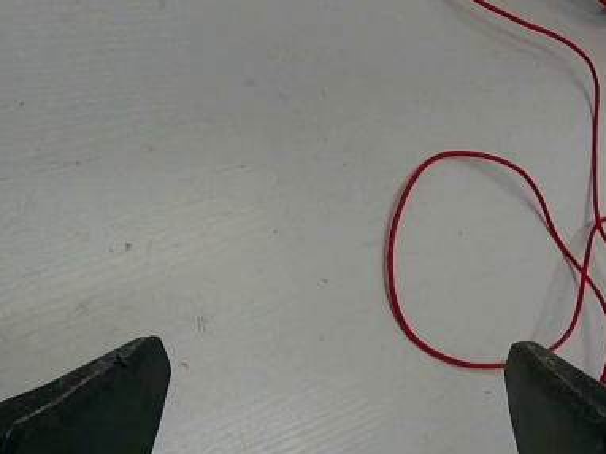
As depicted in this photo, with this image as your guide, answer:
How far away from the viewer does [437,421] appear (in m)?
0.320

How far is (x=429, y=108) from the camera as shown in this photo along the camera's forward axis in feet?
1.215

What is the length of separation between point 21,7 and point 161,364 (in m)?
0.194

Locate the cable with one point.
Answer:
[548,218]

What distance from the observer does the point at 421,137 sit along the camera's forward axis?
0.361 metres

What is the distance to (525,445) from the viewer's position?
4.97 inches

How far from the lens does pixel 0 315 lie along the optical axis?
24.3cm

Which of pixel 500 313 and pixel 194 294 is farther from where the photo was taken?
pixel 500 313

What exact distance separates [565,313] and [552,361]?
0.292 metres

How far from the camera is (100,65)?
285 mm

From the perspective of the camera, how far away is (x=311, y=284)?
306mm

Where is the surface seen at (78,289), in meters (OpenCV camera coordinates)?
(-0.090, 0.026, 0.257)

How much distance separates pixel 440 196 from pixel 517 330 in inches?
3.71

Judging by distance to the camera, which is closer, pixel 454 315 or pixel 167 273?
pixel 167 273

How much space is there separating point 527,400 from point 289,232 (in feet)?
0.633

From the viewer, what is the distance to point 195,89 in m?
0.303

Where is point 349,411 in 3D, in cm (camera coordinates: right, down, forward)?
(2.3, 9.1, 29.8)

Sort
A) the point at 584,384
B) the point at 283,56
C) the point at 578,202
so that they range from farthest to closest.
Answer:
the point at 578,202 → the point at 283,56 → the point at 584,384
